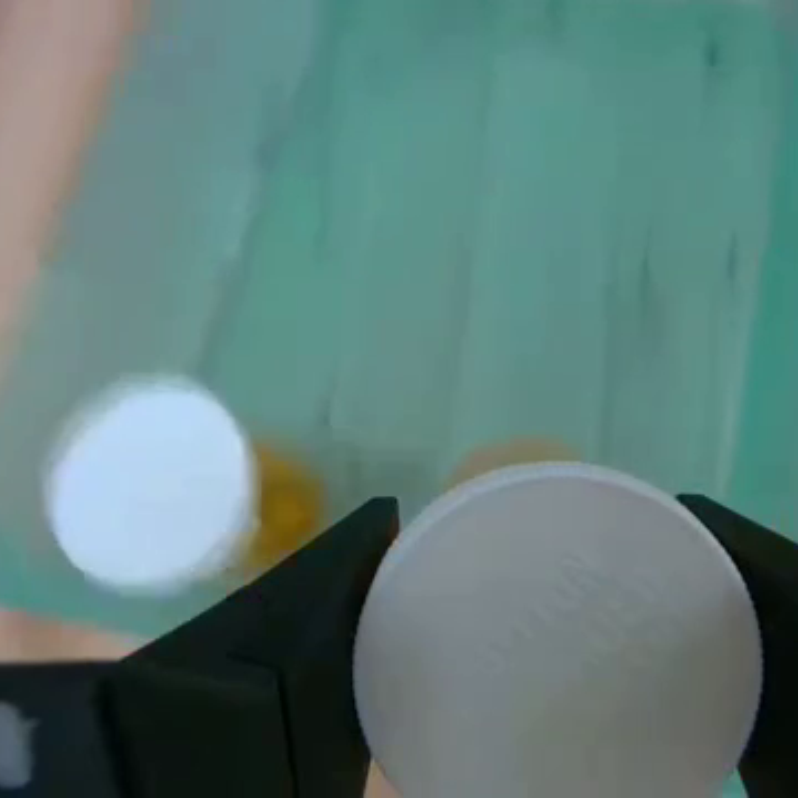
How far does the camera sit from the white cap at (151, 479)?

Approx. 15.0 cm.

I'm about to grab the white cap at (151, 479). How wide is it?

Approx. 4.6 cm.

